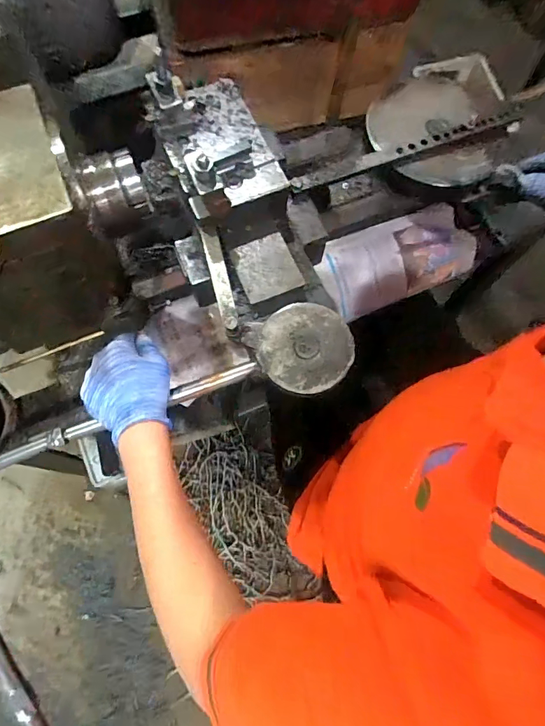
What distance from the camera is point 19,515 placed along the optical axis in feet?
4.226

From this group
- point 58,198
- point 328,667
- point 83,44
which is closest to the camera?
point 328,667

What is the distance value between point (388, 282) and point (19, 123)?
1.652 feet

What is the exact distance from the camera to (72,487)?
124.8 centimetres

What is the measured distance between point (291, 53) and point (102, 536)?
123.9cm

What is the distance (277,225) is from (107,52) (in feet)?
1.297

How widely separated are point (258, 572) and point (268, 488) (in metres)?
0.224

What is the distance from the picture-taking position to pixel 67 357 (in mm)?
612

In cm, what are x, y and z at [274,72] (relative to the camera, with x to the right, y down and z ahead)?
(0.3, -44.2, 66.1)

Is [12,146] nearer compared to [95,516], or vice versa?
[12,146]

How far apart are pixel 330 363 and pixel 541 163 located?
1.050 ft

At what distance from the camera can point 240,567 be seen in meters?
1.187

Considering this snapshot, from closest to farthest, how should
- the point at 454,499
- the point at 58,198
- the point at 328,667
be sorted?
1. the point at 454,499
2. the point at 328,667
3. the point at 58,198

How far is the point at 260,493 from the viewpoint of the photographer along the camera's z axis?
1.224 metres

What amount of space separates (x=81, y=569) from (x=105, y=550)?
0.246 ft

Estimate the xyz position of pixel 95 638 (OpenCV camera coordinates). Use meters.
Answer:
(-0.473, 0.734, 1.147)

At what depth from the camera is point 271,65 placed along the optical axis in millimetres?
647

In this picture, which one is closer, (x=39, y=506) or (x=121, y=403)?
(x=121, y=403)

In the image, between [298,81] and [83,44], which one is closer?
[83,44]

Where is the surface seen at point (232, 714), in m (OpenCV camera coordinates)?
(-0.023, 0.202, 0.252)

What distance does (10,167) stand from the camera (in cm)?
36.6

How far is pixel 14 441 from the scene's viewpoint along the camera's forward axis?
593 millimetres

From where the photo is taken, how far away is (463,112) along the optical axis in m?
0.603
